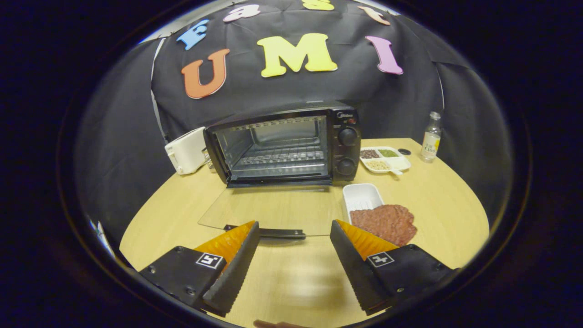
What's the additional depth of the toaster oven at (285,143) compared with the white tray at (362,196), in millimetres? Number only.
223
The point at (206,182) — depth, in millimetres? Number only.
428
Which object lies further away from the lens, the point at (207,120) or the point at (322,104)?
point at (207,120)
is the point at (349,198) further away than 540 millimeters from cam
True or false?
False.
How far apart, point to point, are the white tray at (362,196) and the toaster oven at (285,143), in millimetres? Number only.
324
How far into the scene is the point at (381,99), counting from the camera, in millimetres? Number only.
545
